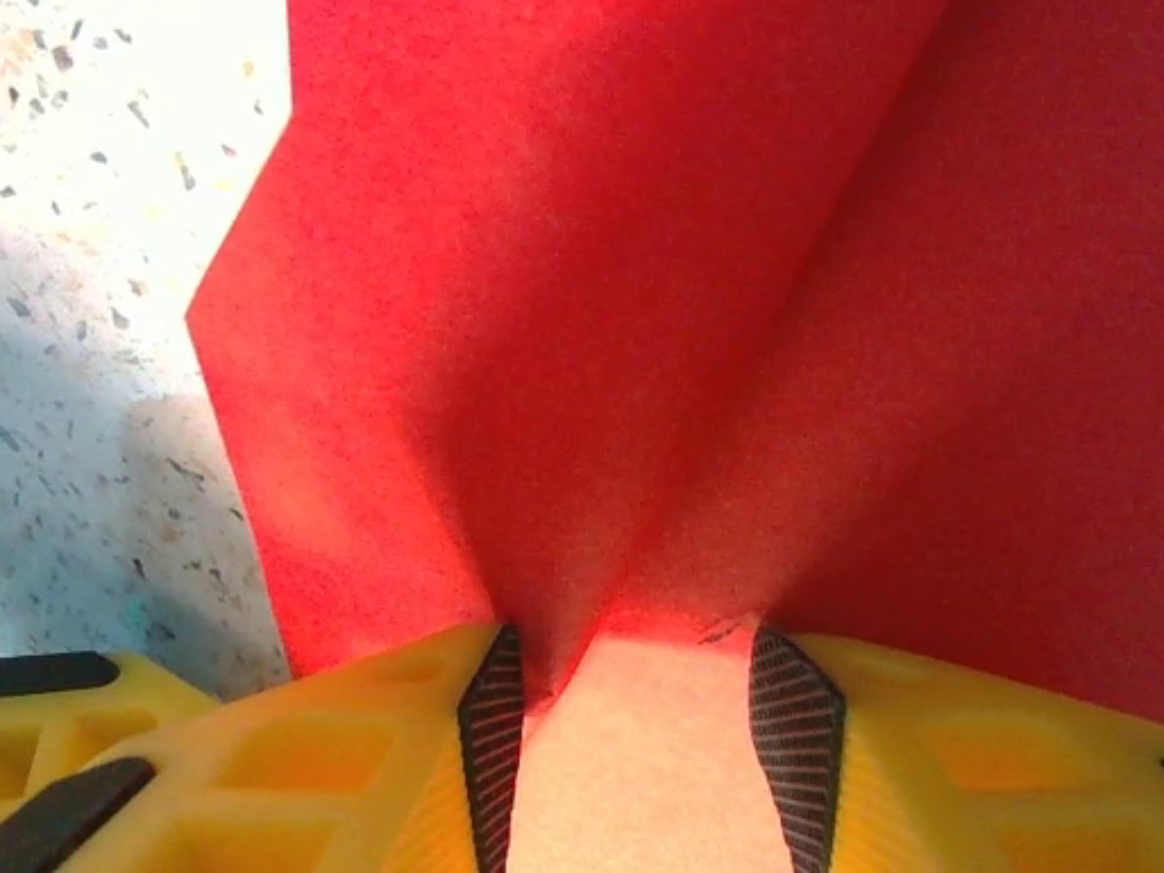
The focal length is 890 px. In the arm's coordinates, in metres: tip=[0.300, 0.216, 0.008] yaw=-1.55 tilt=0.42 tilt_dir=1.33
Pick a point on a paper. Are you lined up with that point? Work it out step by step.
Paper: at (659, 191)
Spot straight below the gripper: (658, 656)
Error right in the picture ≈ 0.001 m
Error up in the picture ≈ 0.051 m
Picture right, in the arm's axes = (cos(yaw), sin(yaw)) = (cos(-1.55), sin(-1.55)) = (0.021, -1.000)
Picture up, in the arm's axes = (-sin(yaw), cos(yaw)) = (1.000, 0.021)
Move = error right × picture right + error up × picture up = 0.001 × (0.021, -1.000) + 0.051 × (1.000, 0.021) = (0.051, 0.000) m
Target = tip + move = (0.300, 0.216) + (0.051, 0.000) = (0.351, 0.216) m
Distance to move = √(0.051² + 0.000²) = 0.051 m
Lined up (within 0.02 m)? 0.051 ≥ 0.02, so no
